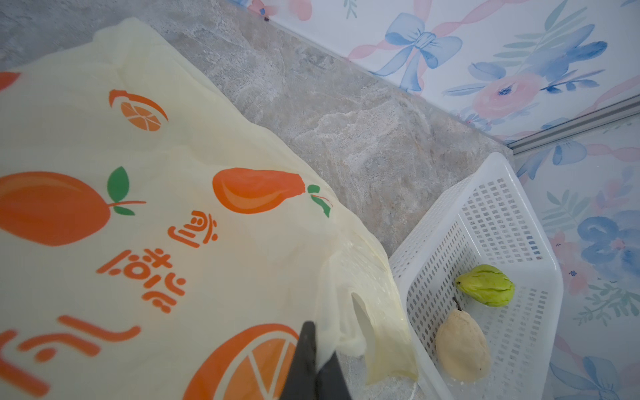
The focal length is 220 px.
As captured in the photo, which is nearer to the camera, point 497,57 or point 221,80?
point 221,80

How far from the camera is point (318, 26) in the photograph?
360mm

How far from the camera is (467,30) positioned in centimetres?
36.0

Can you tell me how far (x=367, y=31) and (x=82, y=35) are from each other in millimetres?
365

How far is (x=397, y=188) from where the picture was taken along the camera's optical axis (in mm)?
389

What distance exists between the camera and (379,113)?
15.85 inches

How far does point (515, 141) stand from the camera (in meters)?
0.633

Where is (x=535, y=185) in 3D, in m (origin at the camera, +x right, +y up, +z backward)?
(0.596, 0.046, -0.606)

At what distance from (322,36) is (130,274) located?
1.322 feet

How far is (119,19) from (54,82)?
0.326 ft

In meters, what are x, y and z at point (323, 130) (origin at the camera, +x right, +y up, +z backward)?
(0.012, 0.103, -0.338)

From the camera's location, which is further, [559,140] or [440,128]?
[559,140]

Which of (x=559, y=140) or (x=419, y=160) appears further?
(x=559, y=140)

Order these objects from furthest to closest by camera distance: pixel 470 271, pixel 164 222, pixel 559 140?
pixel 559 140
pixel 470 271
pixel 164 222

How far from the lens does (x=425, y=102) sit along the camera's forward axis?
48.1cm

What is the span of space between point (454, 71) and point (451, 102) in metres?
0.091

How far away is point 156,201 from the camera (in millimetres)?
213

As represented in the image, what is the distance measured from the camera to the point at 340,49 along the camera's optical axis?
0.392m

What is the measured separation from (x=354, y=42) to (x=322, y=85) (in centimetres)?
10.4

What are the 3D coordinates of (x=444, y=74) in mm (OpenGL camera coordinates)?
(253, 237, -439)

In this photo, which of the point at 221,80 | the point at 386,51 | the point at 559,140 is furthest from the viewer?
the point at 559,140

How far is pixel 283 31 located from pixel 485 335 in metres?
0.567

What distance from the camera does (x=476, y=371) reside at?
30.8 centimetres
